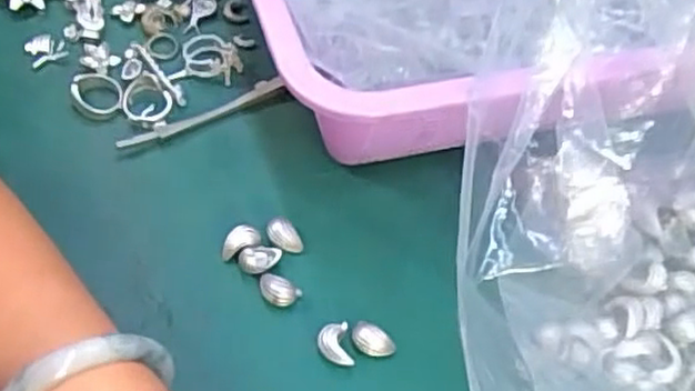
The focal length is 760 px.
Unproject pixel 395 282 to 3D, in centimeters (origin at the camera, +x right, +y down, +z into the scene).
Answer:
(2.2, 4.1, 35.8)

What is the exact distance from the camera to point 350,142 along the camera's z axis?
35.9cm

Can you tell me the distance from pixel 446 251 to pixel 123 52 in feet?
0.677

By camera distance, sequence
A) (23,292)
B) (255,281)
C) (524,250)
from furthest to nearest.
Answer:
1. (255,281)
2. (524,250)
3. (23,292)

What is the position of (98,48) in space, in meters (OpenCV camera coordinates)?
(-0.137, -0.080, 0.411)

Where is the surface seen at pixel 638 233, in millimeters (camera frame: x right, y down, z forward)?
(124, 17, 345)

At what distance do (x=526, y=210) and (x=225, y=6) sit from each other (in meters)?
0.224

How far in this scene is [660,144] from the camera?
1.138 ft

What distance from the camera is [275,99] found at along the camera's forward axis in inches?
16.21

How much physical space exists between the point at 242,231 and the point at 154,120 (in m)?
0.084

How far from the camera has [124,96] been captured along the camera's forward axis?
15.71 inches

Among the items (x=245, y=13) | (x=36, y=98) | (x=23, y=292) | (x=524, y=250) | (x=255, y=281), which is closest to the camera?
(x=23, y=292)

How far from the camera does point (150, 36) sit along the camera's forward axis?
43.1 centimetres

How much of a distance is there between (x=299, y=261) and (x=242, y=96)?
0.104 m

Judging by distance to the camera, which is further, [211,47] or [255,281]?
[211,47]

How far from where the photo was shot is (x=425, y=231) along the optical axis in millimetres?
374

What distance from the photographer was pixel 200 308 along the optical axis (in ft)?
1.131

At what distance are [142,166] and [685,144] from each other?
0.826 feet

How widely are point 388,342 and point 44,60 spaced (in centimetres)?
24.3

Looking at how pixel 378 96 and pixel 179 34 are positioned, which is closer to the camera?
pixel 378 96

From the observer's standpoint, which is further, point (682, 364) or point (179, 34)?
point (179, 34)

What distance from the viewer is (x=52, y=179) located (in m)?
0.377

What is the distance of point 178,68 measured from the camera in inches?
16.51
